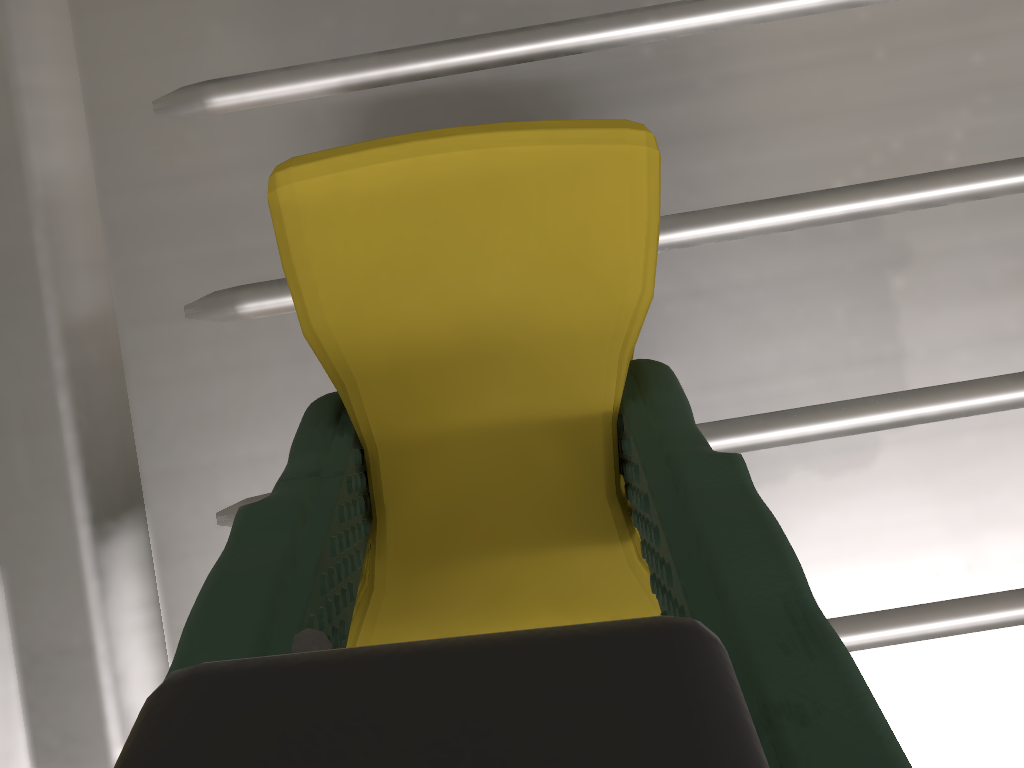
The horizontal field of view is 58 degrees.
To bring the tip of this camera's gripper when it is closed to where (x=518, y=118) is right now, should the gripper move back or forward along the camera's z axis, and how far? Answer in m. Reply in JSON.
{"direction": "forward", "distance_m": 0.030}

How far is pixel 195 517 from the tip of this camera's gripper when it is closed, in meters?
0.074

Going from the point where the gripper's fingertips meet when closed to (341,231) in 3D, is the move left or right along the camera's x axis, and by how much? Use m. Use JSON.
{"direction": "left", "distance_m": 0.024}

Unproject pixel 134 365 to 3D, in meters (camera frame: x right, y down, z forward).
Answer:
(-0.081, -0.004, 0.199)

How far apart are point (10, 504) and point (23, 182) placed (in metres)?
0.067

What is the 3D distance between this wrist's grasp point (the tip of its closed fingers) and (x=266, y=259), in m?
0.067

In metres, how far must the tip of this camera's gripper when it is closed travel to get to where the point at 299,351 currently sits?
0.053

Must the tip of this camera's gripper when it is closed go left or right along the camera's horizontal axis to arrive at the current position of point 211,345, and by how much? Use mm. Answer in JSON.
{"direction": "left", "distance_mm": 61}

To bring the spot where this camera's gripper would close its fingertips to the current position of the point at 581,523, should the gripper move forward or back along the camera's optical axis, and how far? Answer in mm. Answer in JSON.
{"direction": "back", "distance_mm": 23}

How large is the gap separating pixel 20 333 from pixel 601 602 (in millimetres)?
134

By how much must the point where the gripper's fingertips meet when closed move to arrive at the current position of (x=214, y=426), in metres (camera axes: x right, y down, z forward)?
(-0.060, 0.003, 0.030)

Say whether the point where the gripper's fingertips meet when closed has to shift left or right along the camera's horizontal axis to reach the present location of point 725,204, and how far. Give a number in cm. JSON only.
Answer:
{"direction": "right", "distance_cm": 4.9}

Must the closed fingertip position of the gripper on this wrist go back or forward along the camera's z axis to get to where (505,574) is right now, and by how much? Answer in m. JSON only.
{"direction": "back", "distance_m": 0.022}

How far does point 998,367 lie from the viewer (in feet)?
0.641

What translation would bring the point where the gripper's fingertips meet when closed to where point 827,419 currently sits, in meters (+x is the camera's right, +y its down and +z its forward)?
(0.069, 0.001, 0.024)

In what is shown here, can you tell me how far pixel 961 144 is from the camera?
0.644 feet

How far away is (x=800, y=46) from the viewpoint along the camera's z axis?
197mm

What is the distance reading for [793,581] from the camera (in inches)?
4.01

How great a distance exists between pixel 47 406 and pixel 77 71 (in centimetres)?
7.3

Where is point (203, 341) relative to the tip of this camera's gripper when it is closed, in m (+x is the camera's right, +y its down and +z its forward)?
(-0.063, -0.015, 0.030)
